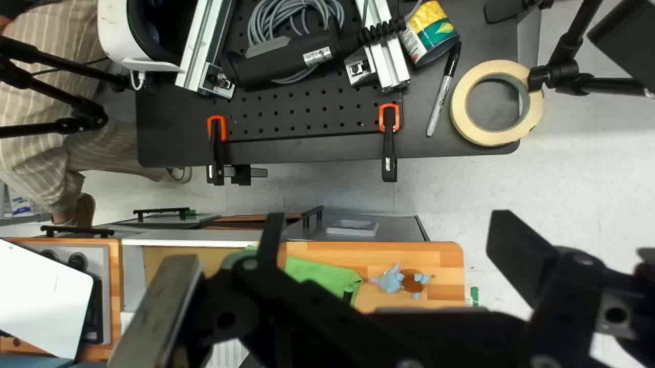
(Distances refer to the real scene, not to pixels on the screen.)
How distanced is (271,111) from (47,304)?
27.15 inches

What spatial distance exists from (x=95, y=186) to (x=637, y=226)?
6.300 ft

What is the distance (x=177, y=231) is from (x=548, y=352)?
3.035 ft

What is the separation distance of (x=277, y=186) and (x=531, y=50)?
98.2 cm

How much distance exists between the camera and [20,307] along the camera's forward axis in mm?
834

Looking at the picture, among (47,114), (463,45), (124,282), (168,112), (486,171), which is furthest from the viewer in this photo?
(486,171)

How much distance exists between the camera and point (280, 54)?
523 millimetres

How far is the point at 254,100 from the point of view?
581 millimetres

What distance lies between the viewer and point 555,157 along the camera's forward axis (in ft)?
3.858

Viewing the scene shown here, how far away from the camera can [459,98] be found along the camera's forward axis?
1.602ft

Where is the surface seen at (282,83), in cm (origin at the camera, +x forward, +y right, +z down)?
(56.4, -6.9, -15.4)

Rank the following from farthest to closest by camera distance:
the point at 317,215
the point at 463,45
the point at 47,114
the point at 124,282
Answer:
the point at 317,215, the point at 124,282, the point at 47,114, the point at 463,45

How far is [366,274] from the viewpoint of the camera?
0.708 meters

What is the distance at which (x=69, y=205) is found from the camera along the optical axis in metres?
1.024

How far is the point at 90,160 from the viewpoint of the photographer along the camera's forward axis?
3.240ft

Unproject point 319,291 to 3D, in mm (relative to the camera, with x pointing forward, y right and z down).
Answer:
(94, -2, 27)

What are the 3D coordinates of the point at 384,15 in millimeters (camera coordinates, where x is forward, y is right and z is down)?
(492, 74, -222)

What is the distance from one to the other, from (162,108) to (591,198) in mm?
1221

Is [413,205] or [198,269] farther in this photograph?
[413,205]

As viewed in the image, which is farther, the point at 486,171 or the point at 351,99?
the point at 486,171

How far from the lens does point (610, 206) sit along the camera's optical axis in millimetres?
1145

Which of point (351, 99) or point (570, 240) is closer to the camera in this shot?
point (351, 99)

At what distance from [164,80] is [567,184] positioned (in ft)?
3.842
